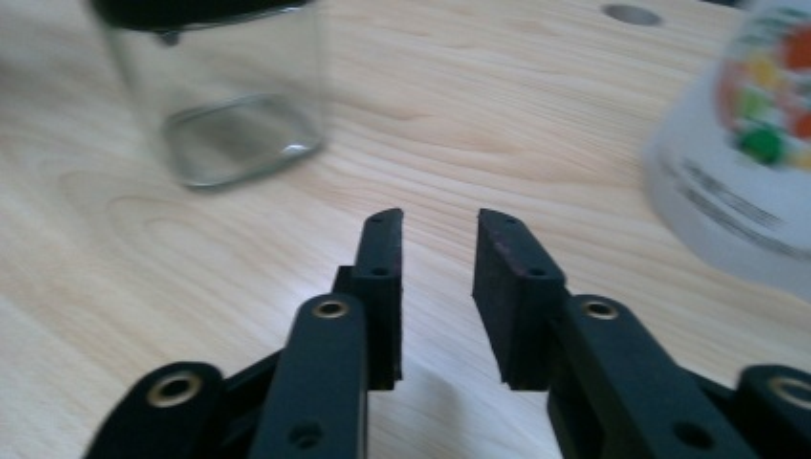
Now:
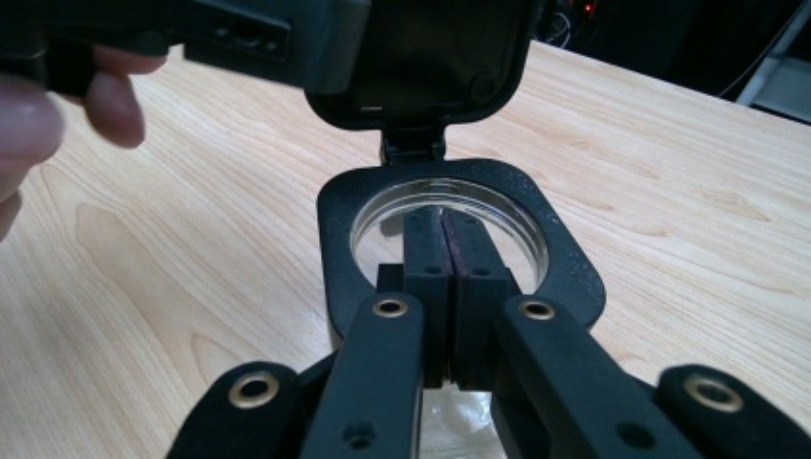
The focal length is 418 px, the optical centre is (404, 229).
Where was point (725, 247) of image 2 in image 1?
[518, 51]
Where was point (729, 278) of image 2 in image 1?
[517, 68]
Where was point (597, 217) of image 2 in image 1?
[413, 40]
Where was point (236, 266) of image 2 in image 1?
[51, 91]
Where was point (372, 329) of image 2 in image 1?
on the gripper
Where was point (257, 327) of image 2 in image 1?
[72, 127]
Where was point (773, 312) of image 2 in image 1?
[545, 84]
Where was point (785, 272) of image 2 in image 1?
[561, 63]
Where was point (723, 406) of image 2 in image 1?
on the gripper
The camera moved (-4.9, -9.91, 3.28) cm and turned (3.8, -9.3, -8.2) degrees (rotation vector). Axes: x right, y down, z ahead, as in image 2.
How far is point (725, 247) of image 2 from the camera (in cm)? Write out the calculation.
Same point in image 1: (518, 51)
Lens distortion: small
Without the rotation = (518, 51) rotated by (-3.8, 9.3, 8.2) degrees = (615, 96)
Parallax in y = 96 - 247 = -151 px
Pixels from centre = 96 - 229 = -133 px
Depth = (focal length × move down - pixels from centre × move ahead) / parallax = (418 × (-9.91) - (-133) × 3.28) / (-151) = (-4142.38 - (-436.24)) / (-151) = -3706.14 / (-151) = 24.5 cm
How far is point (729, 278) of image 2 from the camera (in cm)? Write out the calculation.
Same point in image 1: (517, 68)
Lens distortion: small
Without the rotation = (517, 68) rotated by (-3.8, 9.3, 8.2) degrees = (612, 113)
Parallax in y = 113 - 278 = -165 px
Pixels from centre = 113 - 229 = -116 px
Depth = (focal length × move down - pixels from centre × move ahead) / parallax = (418 × (-9.91) - (-116) × 3.28) / (-165) = (-4142.38 - (-380.48)) / (-165) = -3761.9 / (-165) = 22.8 cm
